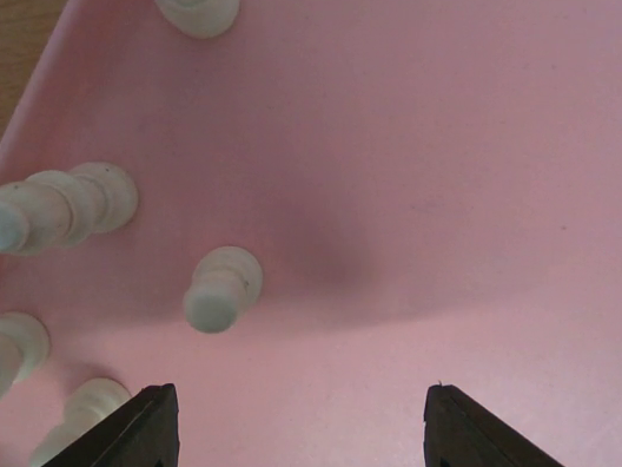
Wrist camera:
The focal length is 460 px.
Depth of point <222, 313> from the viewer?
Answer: About 89 mm.
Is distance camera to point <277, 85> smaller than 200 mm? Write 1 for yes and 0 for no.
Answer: 1
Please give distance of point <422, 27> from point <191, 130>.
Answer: About 57 mm.
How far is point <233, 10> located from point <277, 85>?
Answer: About 18 mm.
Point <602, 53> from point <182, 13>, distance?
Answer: About 93 mm.
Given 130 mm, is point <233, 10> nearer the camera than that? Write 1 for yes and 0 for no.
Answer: 1
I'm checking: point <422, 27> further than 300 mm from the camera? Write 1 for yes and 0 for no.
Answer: 0
